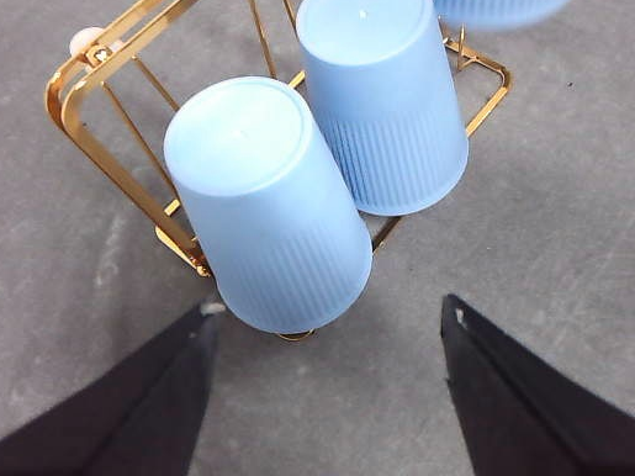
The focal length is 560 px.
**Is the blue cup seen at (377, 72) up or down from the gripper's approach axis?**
up

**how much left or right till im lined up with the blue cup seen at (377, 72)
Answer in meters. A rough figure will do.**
right by 0.02 meters

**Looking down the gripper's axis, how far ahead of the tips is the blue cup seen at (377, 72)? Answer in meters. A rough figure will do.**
0.12 meters

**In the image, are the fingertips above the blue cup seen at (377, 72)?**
no

